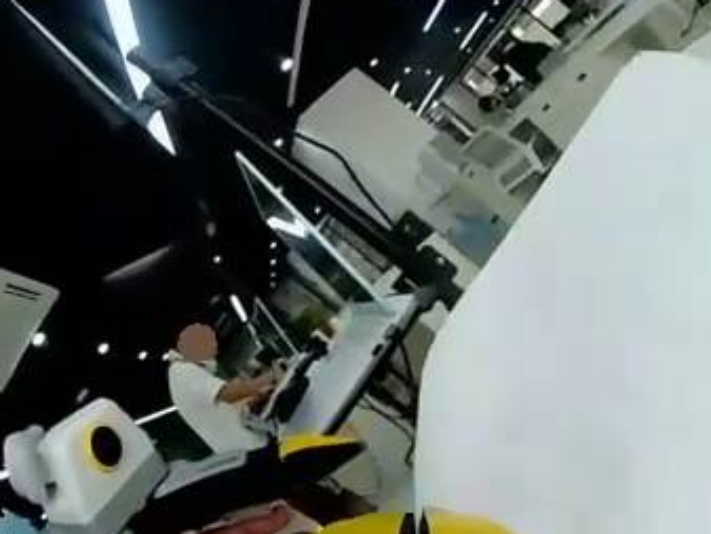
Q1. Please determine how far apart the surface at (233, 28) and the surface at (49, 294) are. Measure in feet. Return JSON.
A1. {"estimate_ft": 7.8}

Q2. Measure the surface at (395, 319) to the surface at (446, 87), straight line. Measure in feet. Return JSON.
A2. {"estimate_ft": 17.3}

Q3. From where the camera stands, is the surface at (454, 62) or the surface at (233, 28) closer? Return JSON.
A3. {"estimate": "surface at (233, 28)"}

